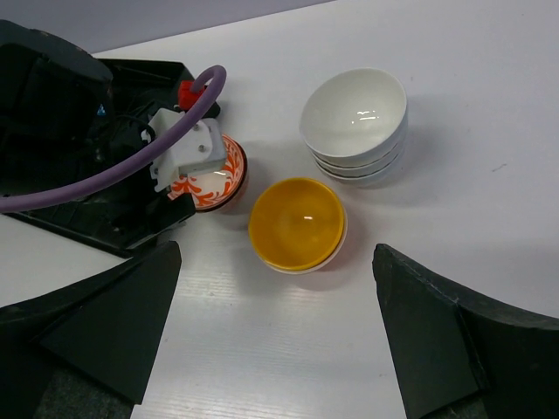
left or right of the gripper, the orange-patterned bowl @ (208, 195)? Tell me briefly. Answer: Looks like left.
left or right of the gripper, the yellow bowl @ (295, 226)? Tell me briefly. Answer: Looks like right.
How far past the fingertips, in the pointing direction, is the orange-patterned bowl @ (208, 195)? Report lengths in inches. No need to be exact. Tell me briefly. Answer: I'd say 10 inches.
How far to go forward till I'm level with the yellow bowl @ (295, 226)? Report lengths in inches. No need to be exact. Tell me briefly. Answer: About 7 inches, forward only.
